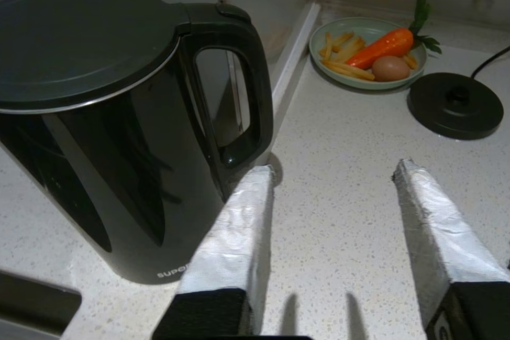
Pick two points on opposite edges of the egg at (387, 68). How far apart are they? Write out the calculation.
Real size ≈ 5.5 cm
Edge pixels: (372, 69), (408, 67)
Size in pixels = √((408 - 372)² + (69 - 67)²) = 36 px
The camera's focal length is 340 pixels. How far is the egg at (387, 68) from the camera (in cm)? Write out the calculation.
Distance from the camera = focal length × real size / size in pixels = 340 × 5.5 / 36 = 51.9 cm
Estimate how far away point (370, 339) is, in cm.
32.6
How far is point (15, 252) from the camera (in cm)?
35.8
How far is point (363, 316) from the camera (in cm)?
33.8
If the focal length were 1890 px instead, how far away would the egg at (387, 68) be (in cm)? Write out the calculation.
Distance from the camera = focal length × real size / size in pixels = 1890 × 5.5 / 36 = 288.8 cm
